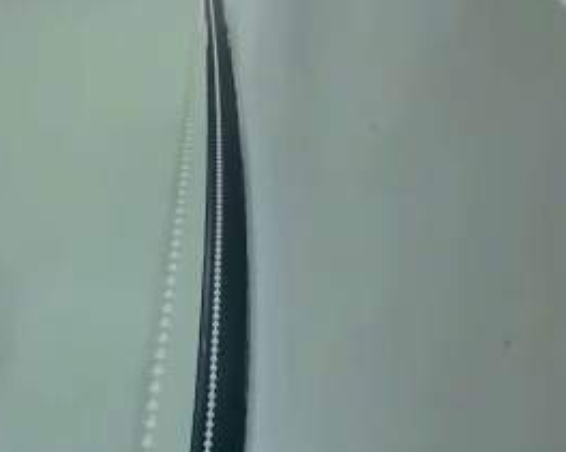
* **less depth (point (x=116, y=221) vs point (x=82, y=116)):** point (x=116, y=221)
* **point (x=43, y=144) range from camera:** 11 inches
* **point (x=146, y=50) vs point (x=65, y=129) closest:** point (x=65, y=129)
